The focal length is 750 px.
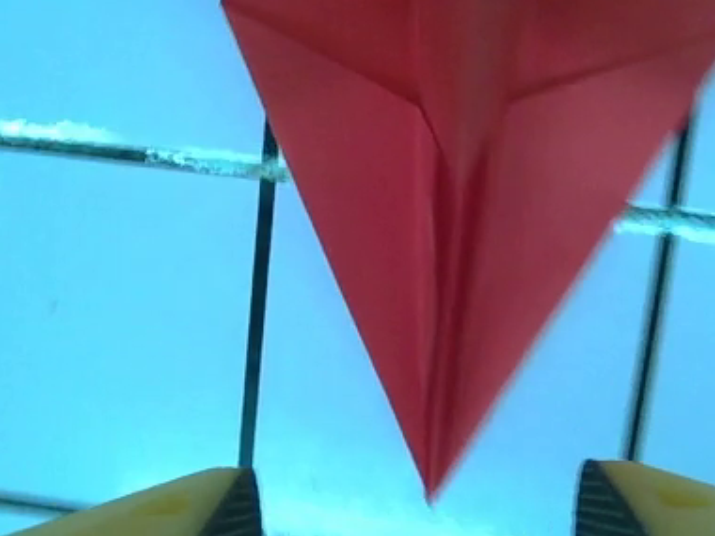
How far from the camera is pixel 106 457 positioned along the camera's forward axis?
209 mm

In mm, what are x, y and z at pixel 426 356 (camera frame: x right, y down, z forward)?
(17, 21, 178)

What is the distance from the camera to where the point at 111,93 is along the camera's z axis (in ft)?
0.62

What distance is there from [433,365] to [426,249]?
28mm

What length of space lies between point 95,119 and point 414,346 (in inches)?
3.89

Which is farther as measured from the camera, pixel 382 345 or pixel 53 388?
pixel 53 388

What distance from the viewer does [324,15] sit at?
16.1 cm

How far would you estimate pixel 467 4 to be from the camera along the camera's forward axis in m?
0.16

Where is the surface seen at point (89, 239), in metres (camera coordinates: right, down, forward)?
(-0.069, -0.008, 0.197)

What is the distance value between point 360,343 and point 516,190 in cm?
5.7

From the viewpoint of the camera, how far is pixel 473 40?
6.19 inches

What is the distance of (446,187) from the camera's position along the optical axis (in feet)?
0.55

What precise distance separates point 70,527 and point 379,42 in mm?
122

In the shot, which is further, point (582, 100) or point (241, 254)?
point (241, 254)

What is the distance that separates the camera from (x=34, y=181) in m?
0.20

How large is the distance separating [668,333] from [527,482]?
0.175 ft

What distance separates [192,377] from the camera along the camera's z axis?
0.20 m

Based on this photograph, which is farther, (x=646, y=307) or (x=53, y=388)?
(x=53, y=388)

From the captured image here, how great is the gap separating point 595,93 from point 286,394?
4.26 inches

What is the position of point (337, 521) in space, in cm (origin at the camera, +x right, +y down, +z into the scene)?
(-0.5, 6.8, 20.4)

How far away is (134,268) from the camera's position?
197mm
